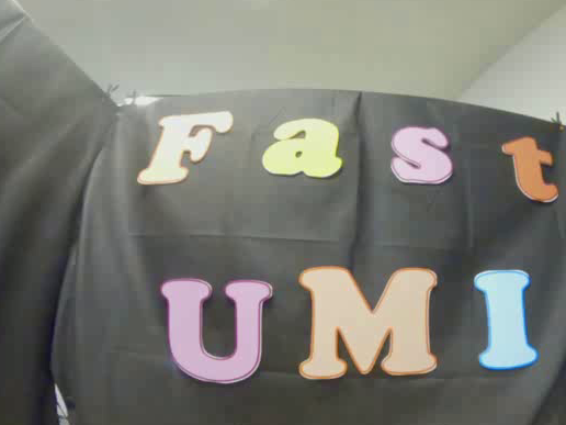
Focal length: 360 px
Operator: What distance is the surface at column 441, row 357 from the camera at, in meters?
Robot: About 0.745 m.
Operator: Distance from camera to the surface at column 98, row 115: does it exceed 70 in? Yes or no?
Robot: No
